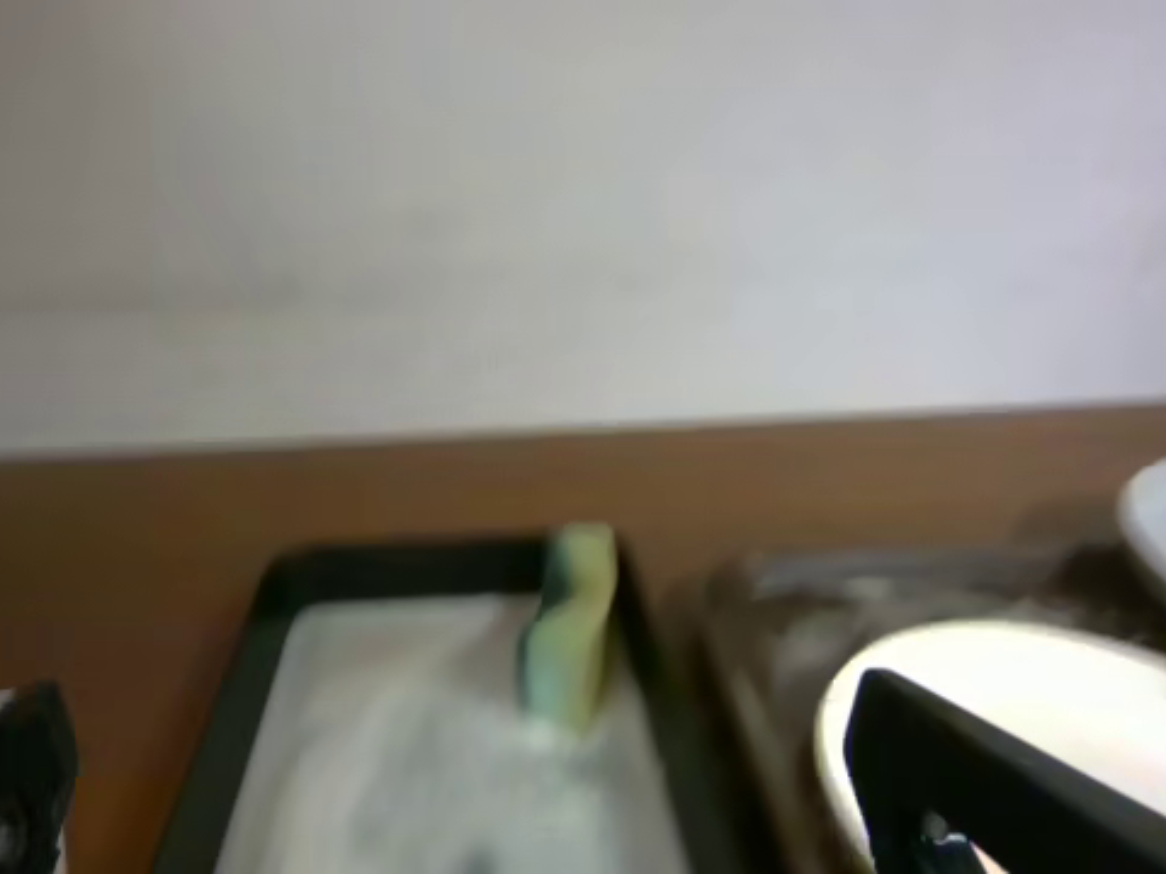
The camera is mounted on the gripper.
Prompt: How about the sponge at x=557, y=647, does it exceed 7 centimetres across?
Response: No.

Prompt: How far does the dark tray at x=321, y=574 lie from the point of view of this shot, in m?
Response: 0.43 metres.

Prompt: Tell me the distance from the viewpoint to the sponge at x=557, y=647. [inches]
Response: 13 inches.

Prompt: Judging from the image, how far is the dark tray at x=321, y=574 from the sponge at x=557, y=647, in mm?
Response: 154 millimetres.

